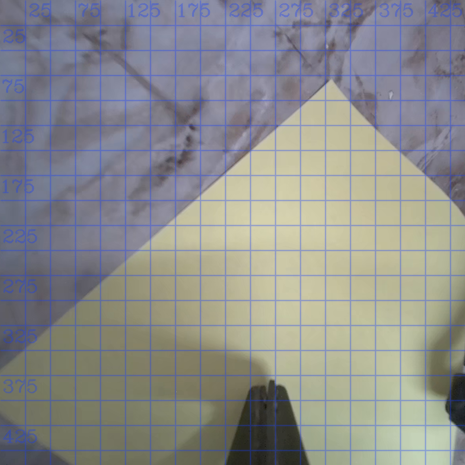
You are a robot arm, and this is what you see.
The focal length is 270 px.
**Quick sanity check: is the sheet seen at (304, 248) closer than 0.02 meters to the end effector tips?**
no

